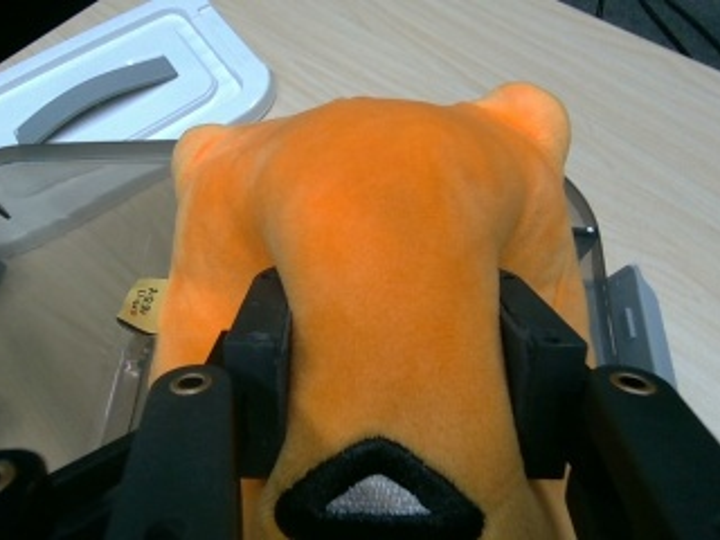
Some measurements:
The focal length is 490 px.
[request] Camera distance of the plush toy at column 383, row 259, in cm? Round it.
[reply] That's 8 centimeters.
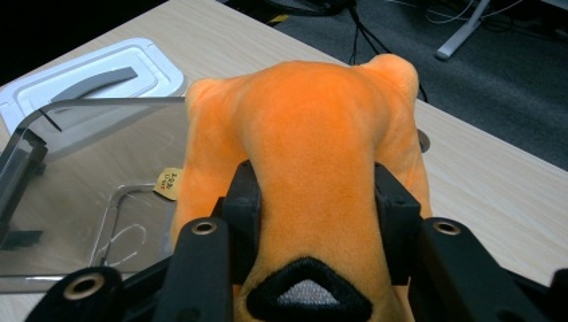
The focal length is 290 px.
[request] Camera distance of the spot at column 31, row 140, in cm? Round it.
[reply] That's 26 centimeters.
